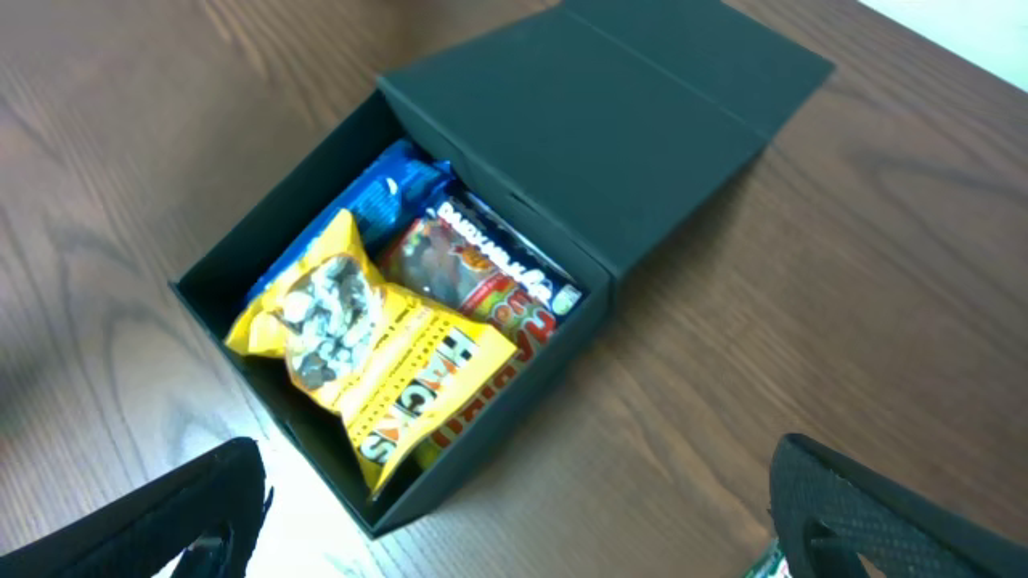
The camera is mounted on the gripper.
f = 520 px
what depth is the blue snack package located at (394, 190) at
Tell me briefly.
34.5 cm from the camera.

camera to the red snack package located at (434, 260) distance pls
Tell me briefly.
Approximately 34.9 cm.

